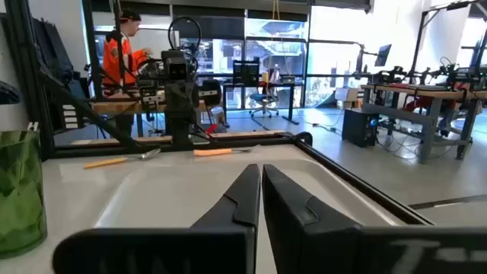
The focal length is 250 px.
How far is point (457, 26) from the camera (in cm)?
361.3
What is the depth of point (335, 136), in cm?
394.9
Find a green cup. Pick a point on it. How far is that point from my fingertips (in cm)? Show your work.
Where the fingertips would meet: pixel (266, 177), depth: about 10.9 cm
Green cup: pixel (23, 212), depth: about 32.6 cm
Forward = object depth - fingertip depth = 32.6 - 10.9 = 21.7 cm
Right of the fingertips: about -30.2 cm
Down from the fingertips: about 8.5 cm
Distance = sqrt(forward^2 + right^2 + down^2) = sqrt(21.7^2 + (-30.2)^2 + 8.5^2) = 38.1 cm
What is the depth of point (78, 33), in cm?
325.0
